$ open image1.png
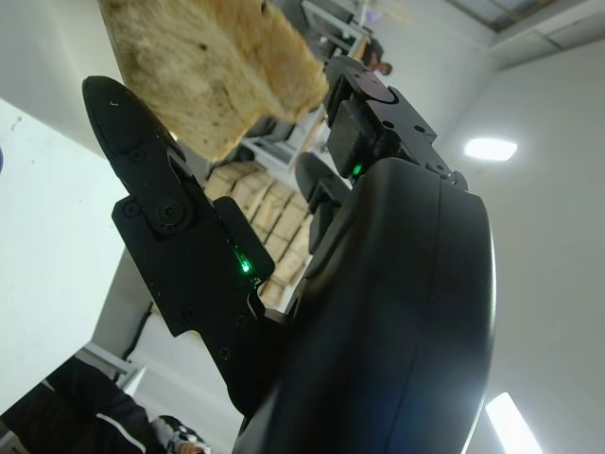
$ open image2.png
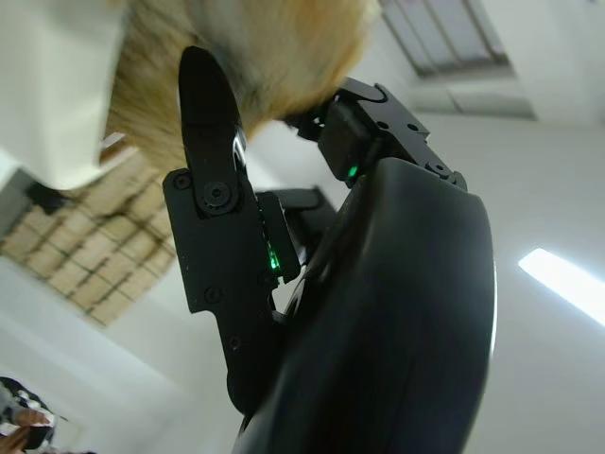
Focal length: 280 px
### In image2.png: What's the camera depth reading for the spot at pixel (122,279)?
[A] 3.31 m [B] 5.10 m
A

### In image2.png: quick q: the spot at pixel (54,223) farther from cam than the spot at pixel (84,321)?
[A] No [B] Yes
A

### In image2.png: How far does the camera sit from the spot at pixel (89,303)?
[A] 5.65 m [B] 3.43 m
B

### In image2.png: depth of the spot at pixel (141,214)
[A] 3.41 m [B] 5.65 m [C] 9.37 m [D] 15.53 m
A

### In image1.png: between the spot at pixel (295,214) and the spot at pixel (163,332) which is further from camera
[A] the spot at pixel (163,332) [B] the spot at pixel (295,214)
A

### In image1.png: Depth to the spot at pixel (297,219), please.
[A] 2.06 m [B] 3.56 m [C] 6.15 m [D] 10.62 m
B

